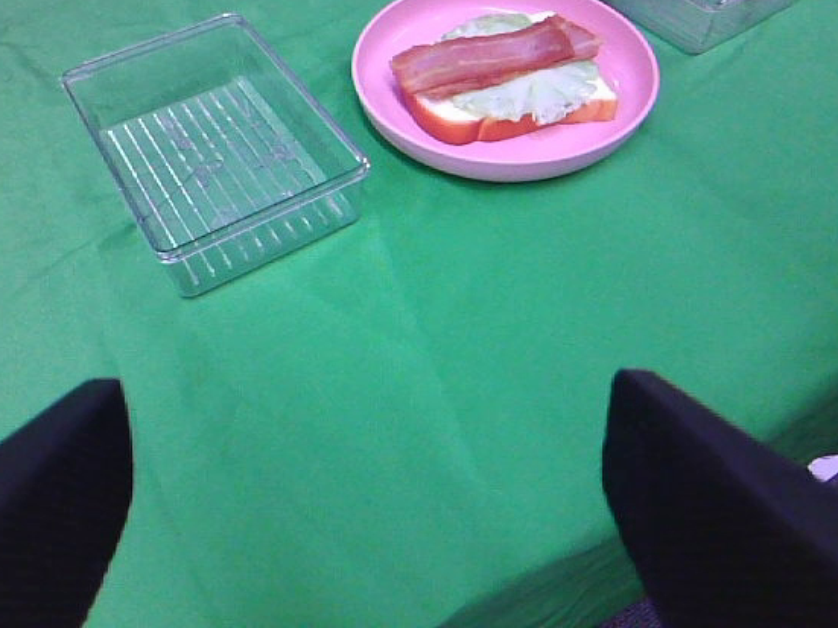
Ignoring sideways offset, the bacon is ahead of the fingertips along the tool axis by 42cm.
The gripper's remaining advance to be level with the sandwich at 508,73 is 42cm.
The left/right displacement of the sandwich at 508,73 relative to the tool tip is 10cm to the right.
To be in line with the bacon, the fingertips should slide 6cm to the right.
